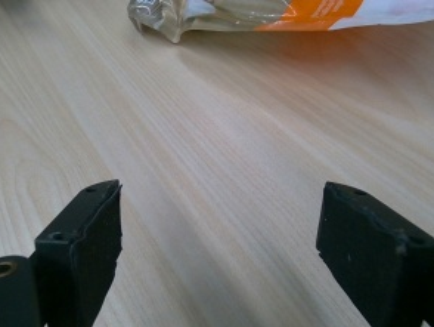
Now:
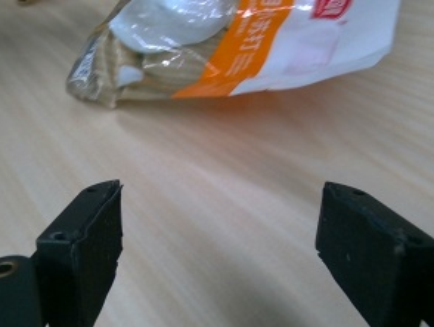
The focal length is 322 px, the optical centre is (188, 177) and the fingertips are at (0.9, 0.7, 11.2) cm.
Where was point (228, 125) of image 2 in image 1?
[303, 72]
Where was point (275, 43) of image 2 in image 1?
out of view
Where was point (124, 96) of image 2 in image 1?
[195, 27]
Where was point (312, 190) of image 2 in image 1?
[398, 151]
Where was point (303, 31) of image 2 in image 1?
out of view
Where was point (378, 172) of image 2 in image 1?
out of view
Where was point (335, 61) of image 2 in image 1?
out of view
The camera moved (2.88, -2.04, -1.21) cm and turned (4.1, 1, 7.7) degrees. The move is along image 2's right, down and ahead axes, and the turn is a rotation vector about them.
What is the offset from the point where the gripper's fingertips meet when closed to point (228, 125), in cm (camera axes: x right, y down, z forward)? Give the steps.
Match in image 1: (303, 72)
Lens distortion: small
With the camera's turn undone = (303, 72) rotated by (-4.1, -1, -7.7) degrees = (281, 84)
Shift in x = 281 - 228 = 53 px
Pixels from centre = 281 - 188 = 93 px
Depth = (focal length * move right - pixels from centre * move ahead) / shift = (322 * 2.88 - 93 * (-1.21)) / 53 = (927.36 - (-112.53)) / 53 = 1039.89 / 53 = 19.6 cm
Right of the camera = (x - centre x) * depth / focal length = (228 - 188) * 19.6 / 322 = 2.4 cm
Down from the camera = (y - centre y) * depth / focal length = (125 - 177) * 19.6 / 322 = -3.2 cm
From the fingertips = (right, down, depth) - fingertips = (2.4, -3.2, 19.6) - (0.9, 0.7, 11.2) = (1.5, -3.9, 8.4) cm
Between the fingers? no
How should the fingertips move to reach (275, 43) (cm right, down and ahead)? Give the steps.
Match in image 1: out of view, so can't triangulate
Depth by eye ~ 18.3 cm
Right of the camera = (x - centre x) * depth / focal length = (275 - 188) * 18.3 / 322 = 4.9 cm
Down from the camera = (y - centre y) * depth / focal length = (43 - 177) * 18.3 / 322 = -7.6 cm
From the fingertips = (right, down, depth) - fingertips = (4.9, -7.6, 18.3) - (0.9, 0.7, 11.2) = (4.0, -8.3, 7.1) cm
Between the fingers? no
